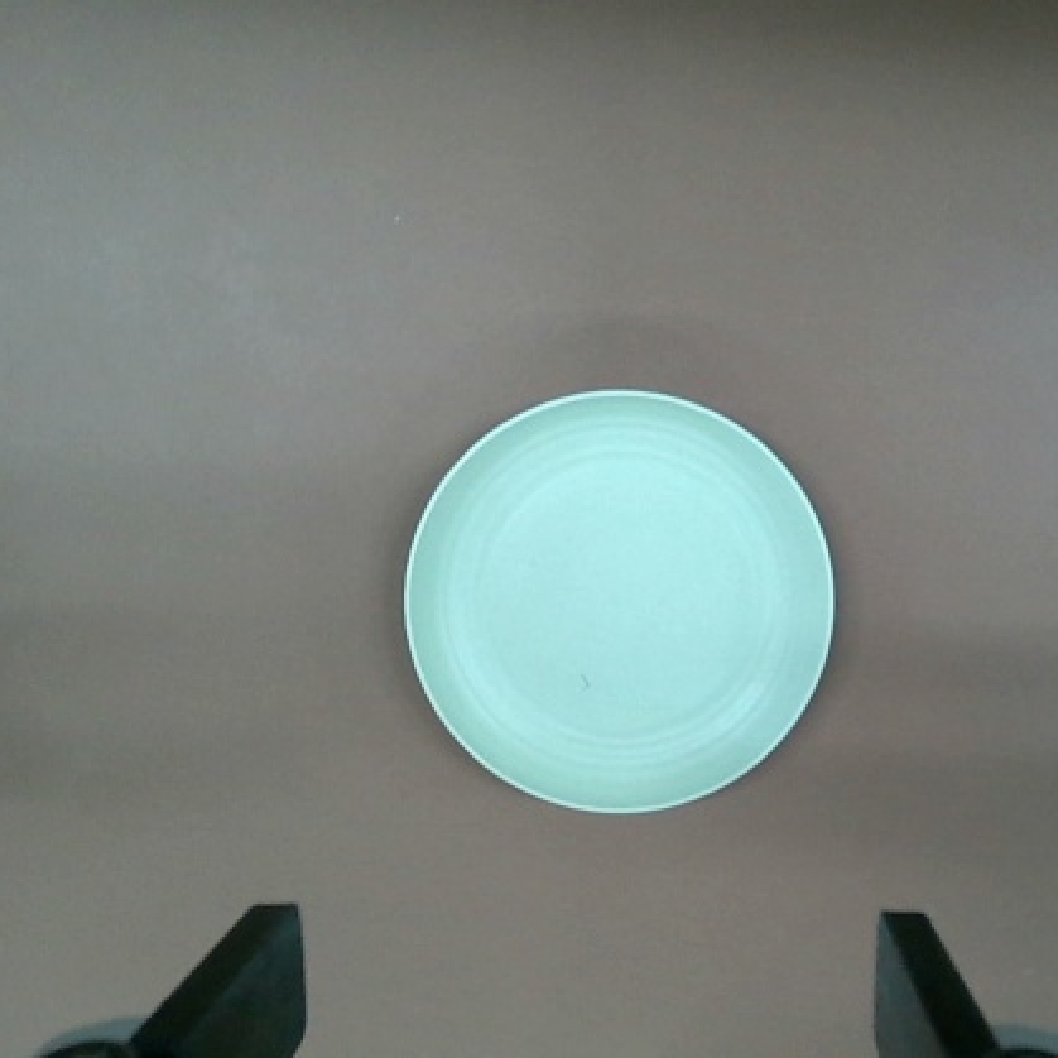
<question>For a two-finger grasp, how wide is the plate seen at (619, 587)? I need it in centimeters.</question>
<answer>22</answer>
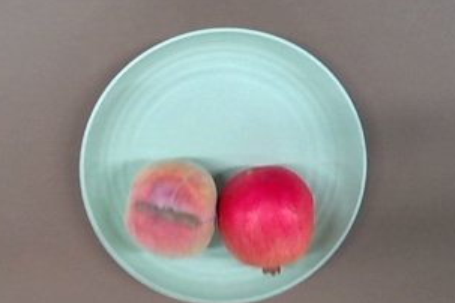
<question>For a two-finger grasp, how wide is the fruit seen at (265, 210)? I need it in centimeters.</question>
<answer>7</answer>
